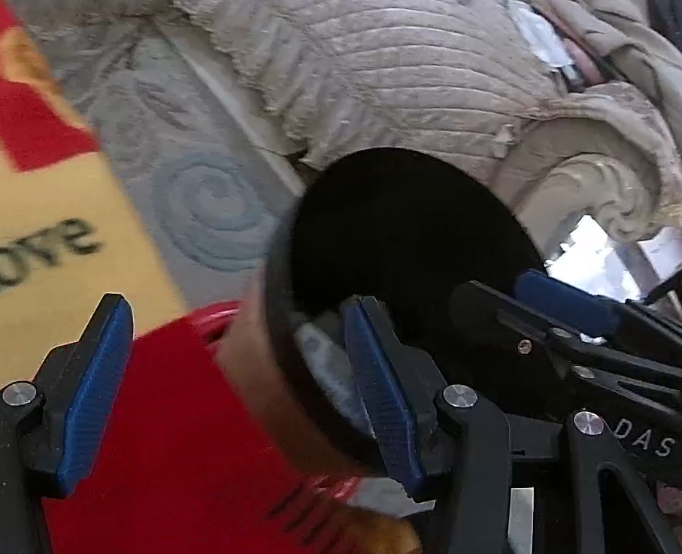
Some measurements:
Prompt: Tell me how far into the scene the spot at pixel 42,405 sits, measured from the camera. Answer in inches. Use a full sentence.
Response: The camera sees the spot at pixel 42,405 at a depth of 3 in.

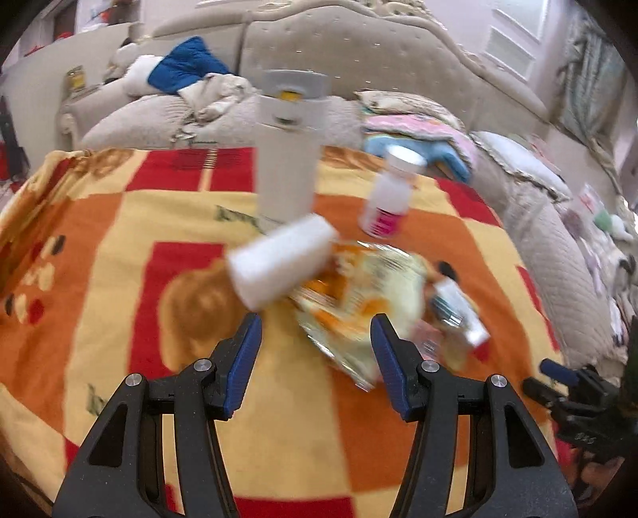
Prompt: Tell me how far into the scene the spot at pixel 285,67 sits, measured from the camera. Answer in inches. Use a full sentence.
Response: The camera sees the spot at pixel 285,67 at a depth of 41 in.

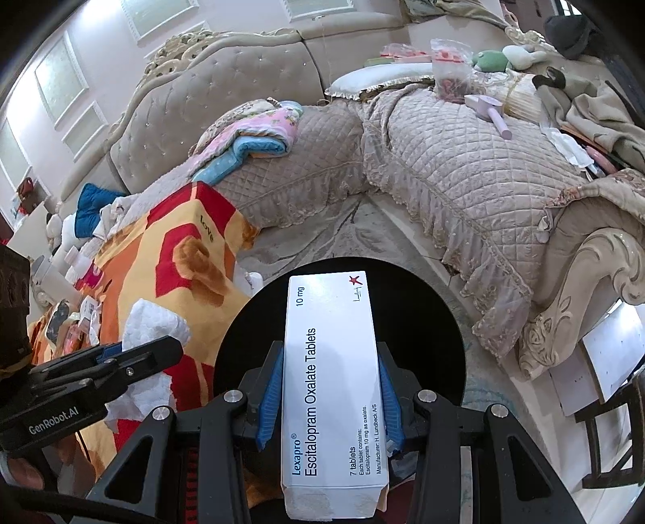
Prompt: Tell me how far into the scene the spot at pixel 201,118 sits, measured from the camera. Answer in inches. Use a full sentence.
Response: The camera sees the spot at pixel 201,118 at a depth of 43 in.

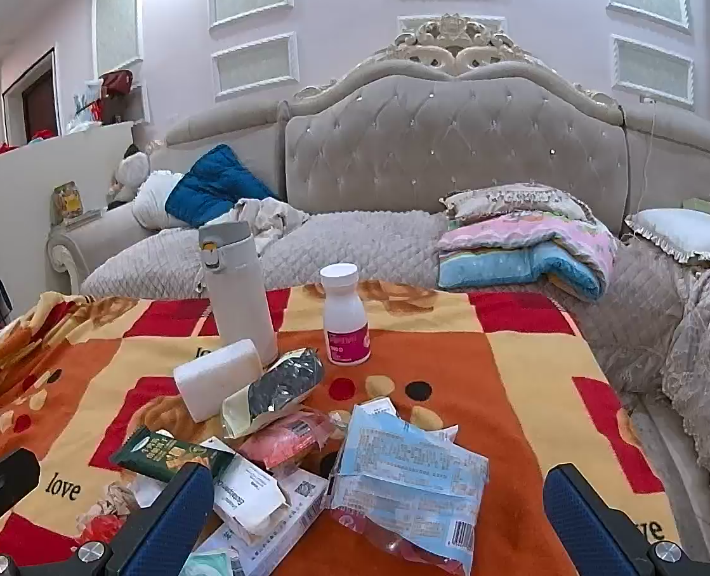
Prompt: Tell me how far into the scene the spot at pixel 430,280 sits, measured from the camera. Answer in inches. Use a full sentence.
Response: The camera sees the spot at pixel 430,280 at a depth of 41 in.

